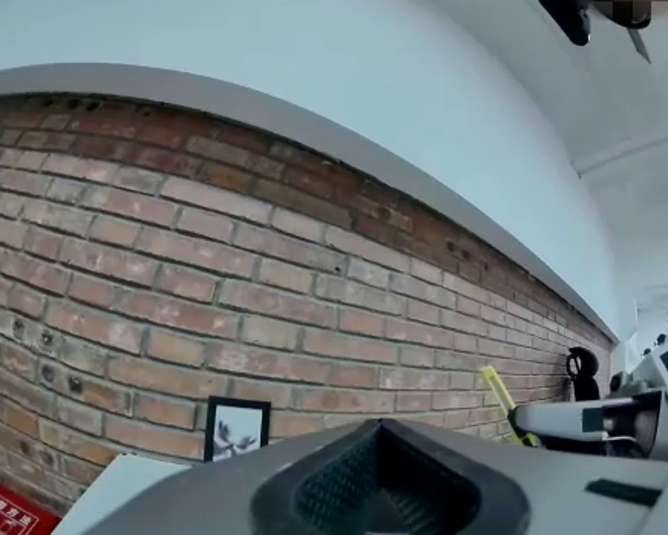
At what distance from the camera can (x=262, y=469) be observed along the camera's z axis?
0.06 meters

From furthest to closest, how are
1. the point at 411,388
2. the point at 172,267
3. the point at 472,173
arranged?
1. the point at 472,173
2. the point at 411,388
3. the point at 172,267

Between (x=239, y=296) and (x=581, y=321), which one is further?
(x=581, y=321)

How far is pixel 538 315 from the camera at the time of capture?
795 millimetres

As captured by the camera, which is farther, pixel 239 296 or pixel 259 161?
pixel 259 161

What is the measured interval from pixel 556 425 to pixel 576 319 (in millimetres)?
1710

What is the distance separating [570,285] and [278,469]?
130.9 centimetres

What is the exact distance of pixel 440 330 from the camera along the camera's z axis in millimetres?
573

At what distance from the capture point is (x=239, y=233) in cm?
46.3

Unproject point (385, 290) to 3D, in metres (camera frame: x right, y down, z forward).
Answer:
(0.123, 0.055, 0.543)

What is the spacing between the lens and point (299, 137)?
1.608 feet

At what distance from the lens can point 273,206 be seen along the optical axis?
50.0 centimetres

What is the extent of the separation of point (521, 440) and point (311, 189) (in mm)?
576

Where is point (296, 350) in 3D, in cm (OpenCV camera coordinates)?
(-7.7, 16.2, 44.1)

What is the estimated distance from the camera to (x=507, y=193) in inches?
25.03

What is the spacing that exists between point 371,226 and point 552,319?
1.11 m

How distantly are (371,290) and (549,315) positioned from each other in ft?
3.42

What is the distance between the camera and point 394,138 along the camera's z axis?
47.9cm

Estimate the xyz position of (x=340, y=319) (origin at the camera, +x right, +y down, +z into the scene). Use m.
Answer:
(0.013, 0.112, 0.487)

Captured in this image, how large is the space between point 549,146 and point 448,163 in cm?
138.5

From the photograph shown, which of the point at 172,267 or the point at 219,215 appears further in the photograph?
the point at 219,215

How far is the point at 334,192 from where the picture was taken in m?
0.56

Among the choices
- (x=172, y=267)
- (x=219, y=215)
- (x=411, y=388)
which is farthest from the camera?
(x=411, y=388)
